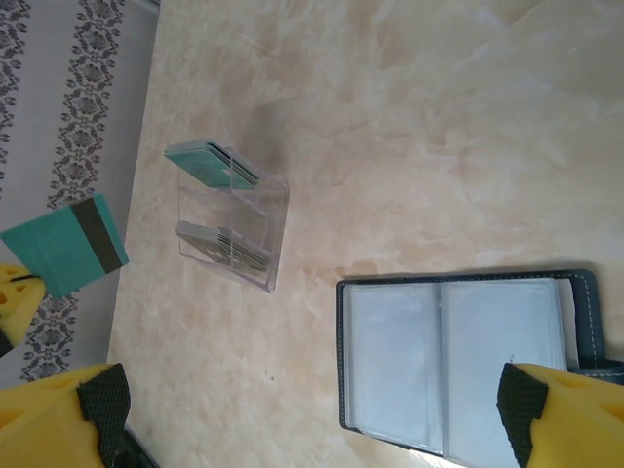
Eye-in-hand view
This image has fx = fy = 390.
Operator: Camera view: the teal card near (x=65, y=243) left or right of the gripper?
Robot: left
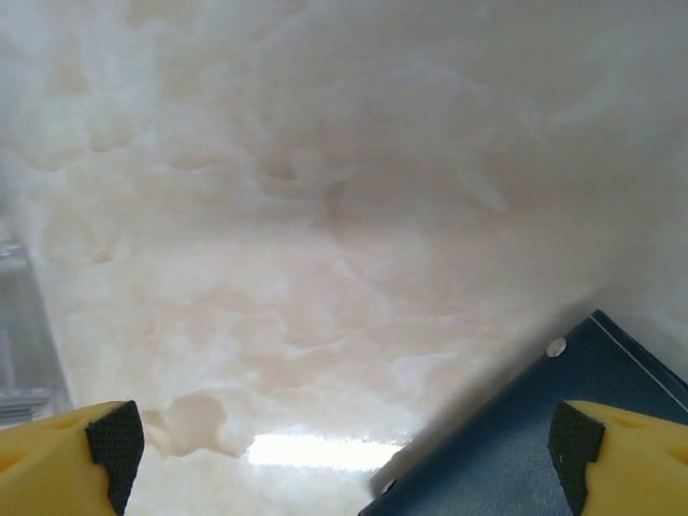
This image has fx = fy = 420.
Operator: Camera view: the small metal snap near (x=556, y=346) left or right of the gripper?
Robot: right
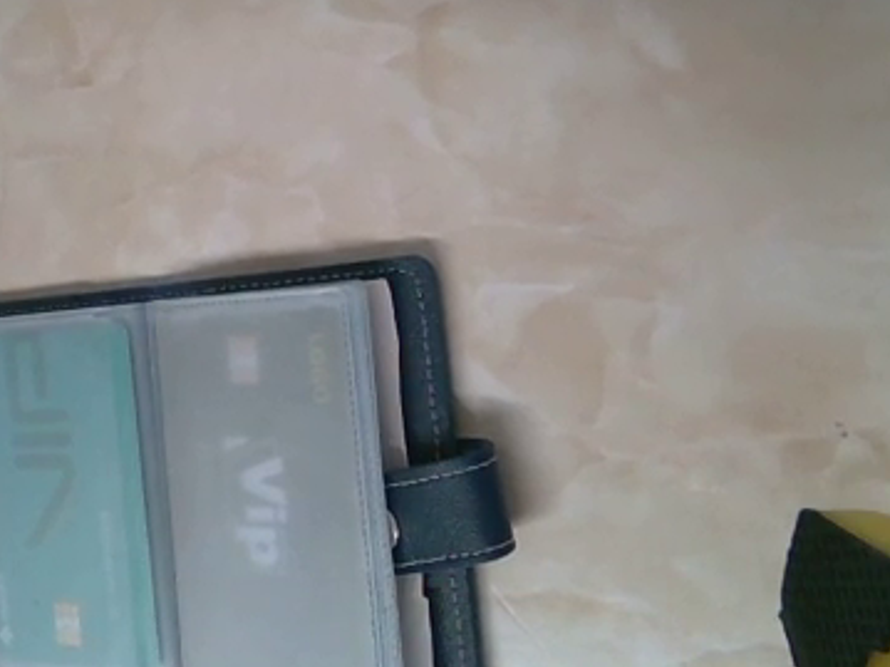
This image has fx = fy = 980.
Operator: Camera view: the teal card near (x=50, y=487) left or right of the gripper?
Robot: left
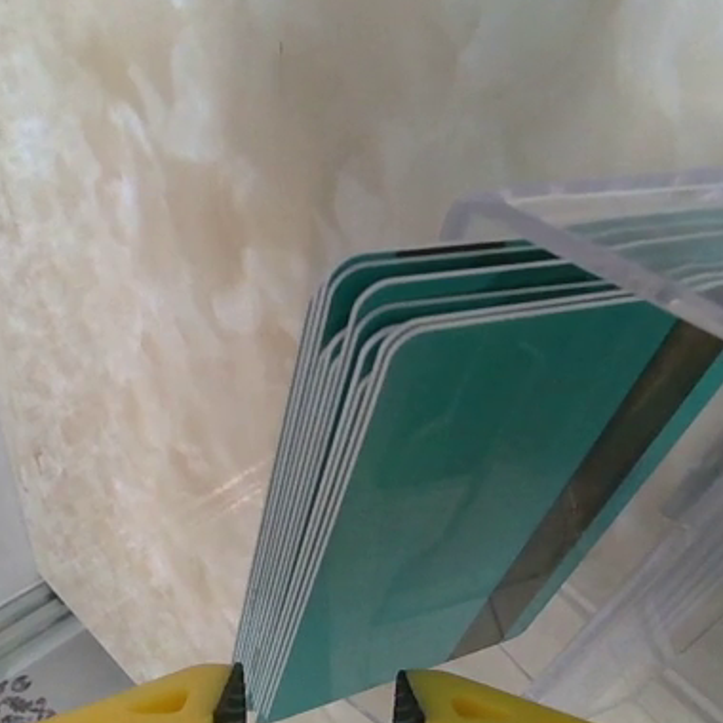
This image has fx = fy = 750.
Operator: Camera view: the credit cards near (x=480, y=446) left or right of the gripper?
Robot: right
